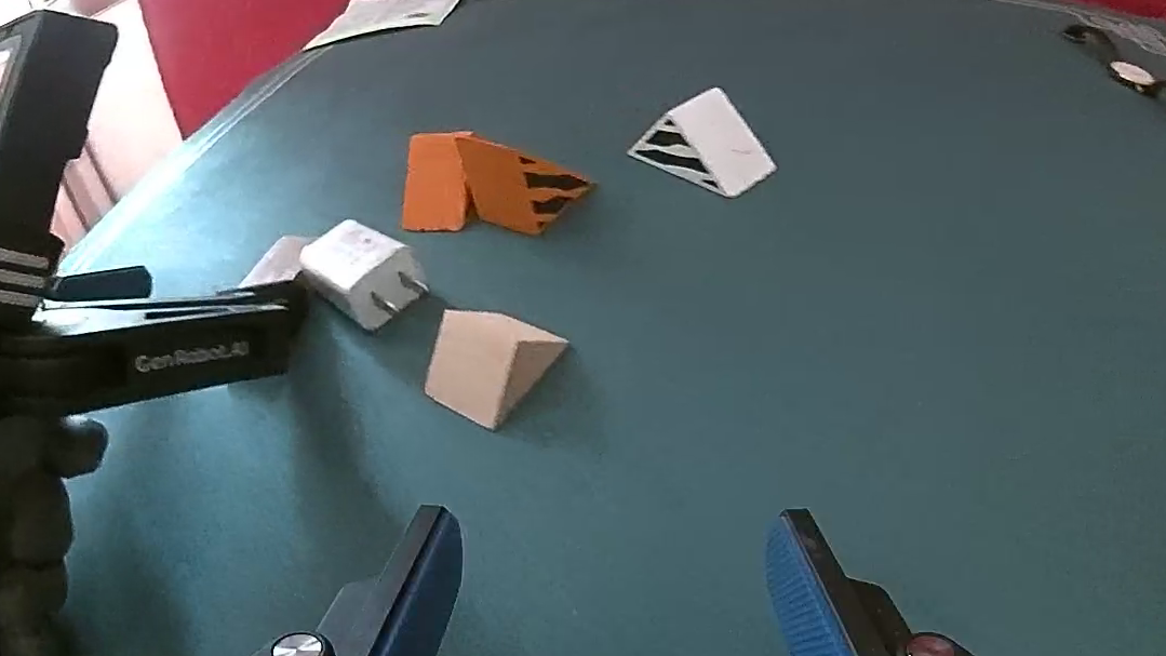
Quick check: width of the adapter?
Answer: approximately 3.0 centimeters
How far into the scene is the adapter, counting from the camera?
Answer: approximately 21.1 centimeters
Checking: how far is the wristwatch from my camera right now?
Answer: approximately 28.3 centimeters
